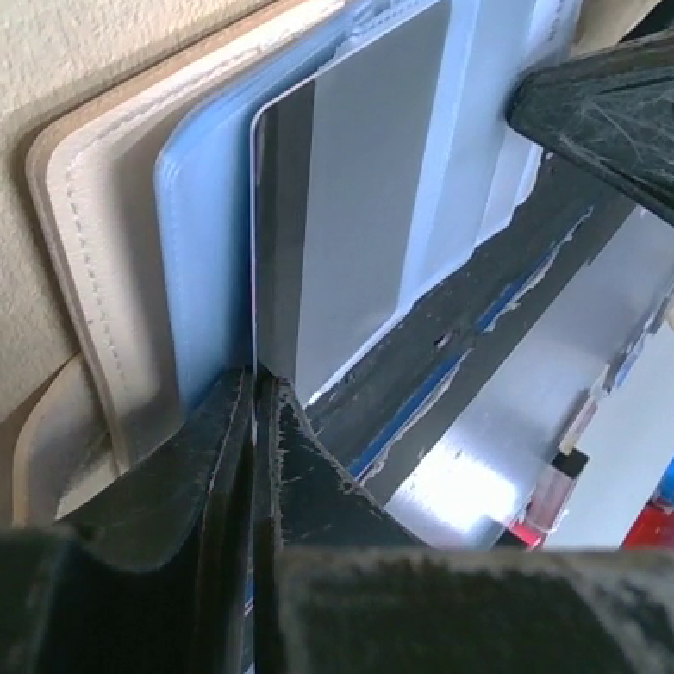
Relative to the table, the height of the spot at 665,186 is 4.5 cm.
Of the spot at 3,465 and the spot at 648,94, the spot at 3,465 is lower.
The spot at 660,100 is 3.8 cm above the table.
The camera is 7.5 cm above the table.
